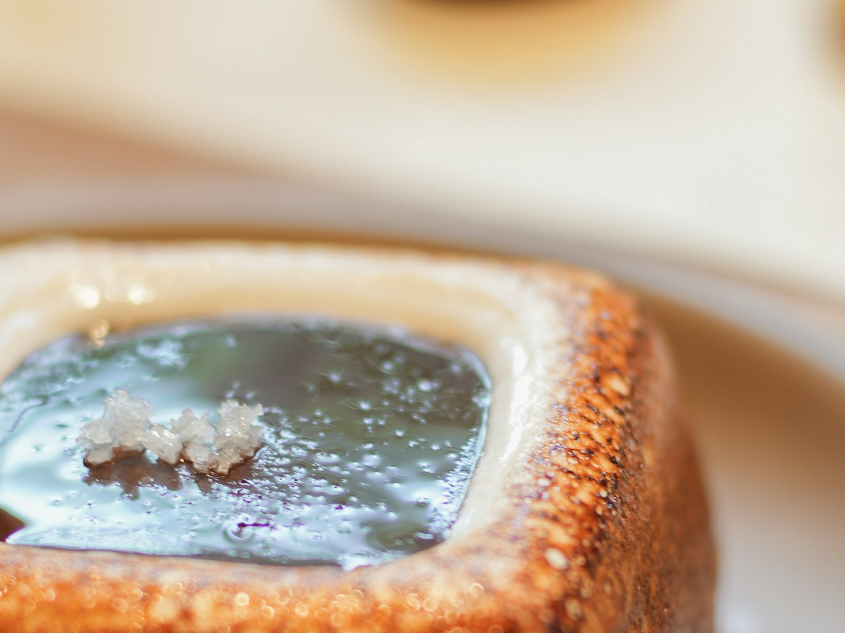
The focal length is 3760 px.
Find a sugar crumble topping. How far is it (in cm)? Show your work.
Location: (173, 435)
Opposite edges: (79, 430), (260, 438)
Apparent span = √((260 - 79)² + (438 - 430)²) = 181 px
True span ≈ 1.3 cm
Depth = focal length · true span / apparent span = 3760 · 1.3 / 181 = 27.0 cm
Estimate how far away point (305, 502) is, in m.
0.255
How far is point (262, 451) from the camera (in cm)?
26.1
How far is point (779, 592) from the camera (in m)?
0.288
